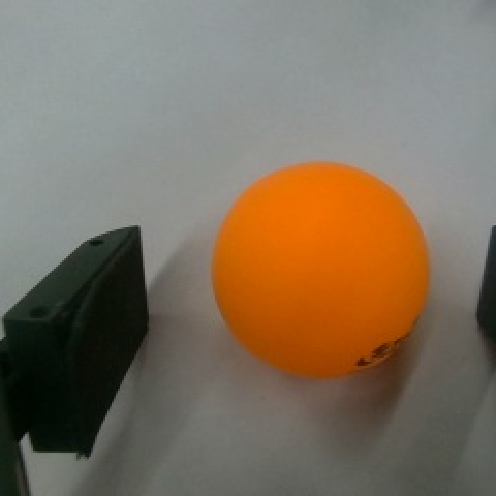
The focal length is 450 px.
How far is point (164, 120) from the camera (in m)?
0.129
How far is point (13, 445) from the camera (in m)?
0.045
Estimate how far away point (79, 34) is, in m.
0.147
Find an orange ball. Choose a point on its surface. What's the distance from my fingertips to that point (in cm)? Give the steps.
Where the fingertips would meet: at (306, 256), depth ~ 11.2 cm
Orange ball: at (321, 271), depth ~ 6.8 cm
Ahead = object depth - fingertip depth = 6.8 - 11.2 = -4.4 cm
Right of the fingertips ~ -0.2 cm
Down from the fingertips ~ 0.2 cm
Straight-line distance = sqrt(ahead**2 + right**2 + down**2) = sqrt((-4.4)**2 + (-0.2)**2 + 0.2**2) = 4.4 cm
